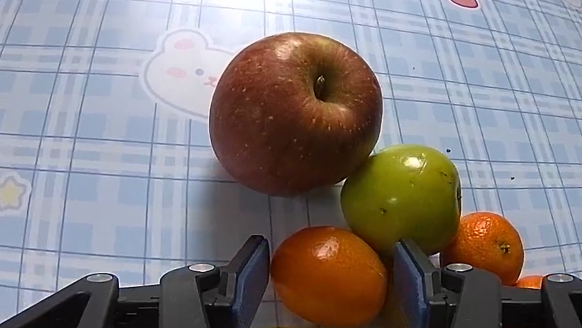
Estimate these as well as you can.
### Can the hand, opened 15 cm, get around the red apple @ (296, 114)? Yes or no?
Yes

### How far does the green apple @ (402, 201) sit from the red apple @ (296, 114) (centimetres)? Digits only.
5.0

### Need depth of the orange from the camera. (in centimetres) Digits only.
15.5

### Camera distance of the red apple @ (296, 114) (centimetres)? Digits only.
15.2

